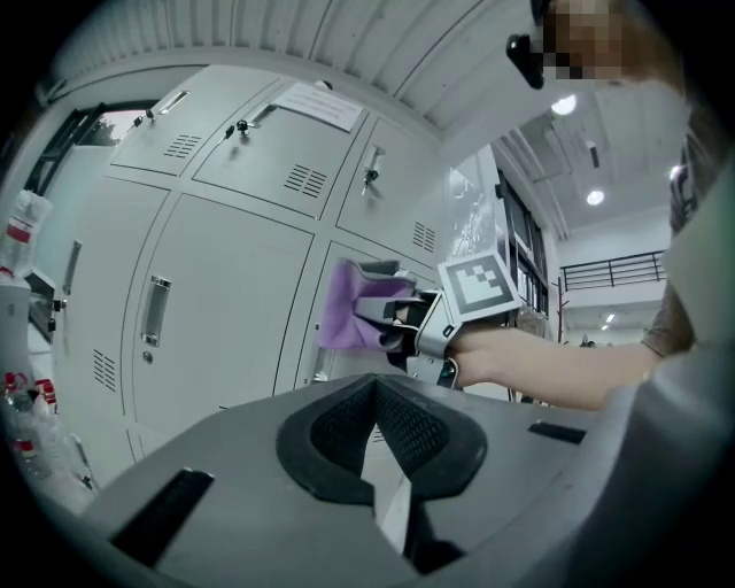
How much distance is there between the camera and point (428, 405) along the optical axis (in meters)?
0.07

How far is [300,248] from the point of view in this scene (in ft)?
0.90

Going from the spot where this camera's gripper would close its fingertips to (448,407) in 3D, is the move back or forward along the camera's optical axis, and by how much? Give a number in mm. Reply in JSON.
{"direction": "back", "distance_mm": 43}

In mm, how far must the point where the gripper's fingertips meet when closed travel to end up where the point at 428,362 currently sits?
74

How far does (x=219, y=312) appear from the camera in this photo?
212 millimetres

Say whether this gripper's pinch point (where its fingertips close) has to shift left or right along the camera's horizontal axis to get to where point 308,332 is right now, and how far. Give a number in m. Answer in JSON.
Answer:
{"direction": "left", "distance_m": 0.108}

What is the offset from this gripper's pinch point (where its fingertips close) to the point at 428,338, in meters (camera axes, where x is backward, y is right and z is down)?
(-0.039, 0.045, -0.012)

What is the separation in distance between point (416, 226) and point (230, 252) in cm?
38.2

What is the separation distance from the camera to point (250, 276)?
237 mm

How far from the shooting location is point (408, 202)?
39.2 cm

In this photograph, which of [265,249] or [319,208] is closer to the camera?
[265,249]

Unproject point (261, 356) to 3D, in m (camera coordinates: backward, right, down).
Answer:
(-0.233, -0.168, 0.099)

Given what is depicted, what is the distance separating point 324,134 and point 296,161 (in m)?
0.11

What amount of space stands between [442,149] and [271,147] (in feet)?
4.80

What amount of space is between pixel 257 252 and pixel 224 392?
0.751 feet

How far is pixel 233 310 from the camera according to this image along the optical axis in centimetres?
22.2

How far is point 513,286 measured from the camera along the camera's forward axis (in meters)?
0.13

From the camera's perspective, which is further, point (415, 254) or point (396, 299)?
point (415, 254)

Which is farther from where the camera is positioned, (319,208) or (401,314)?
(319,208)

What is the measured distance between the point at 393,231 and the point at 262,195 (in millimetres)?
265

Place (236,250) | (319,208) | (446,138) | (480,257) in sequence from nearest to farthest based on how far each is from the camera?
(480,257)
(236,250)
(319,208)
(446,138)

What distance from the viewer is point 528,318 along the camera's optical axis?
1.64 meters

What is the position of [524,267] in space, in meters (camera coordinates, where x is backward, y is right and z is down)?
(-2.839, 3.154, -0.528)

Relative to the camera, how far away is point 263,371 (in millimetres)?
232

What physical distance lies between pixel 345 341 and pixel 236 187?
1.045 feet

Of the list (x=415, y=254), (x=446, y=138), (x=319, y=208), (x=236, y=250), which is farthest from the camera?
(x=446, y=138)

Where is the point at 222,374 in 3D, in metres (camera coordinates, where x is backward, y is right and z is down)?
(-0.203, -0.226, 0.126)
